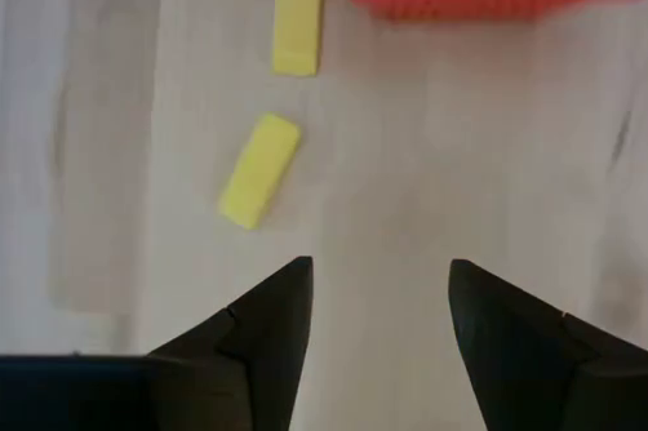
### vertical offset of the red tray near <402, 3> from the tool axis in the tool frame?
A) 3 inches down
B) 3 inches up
B

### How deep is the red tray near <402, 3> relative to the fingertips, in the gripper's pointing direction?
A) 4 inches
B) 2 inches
A

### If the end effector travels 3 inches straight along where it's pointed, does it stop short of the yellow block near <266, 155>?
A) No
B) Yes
B

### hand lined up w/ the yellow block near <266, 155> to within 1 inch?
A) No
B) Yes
A

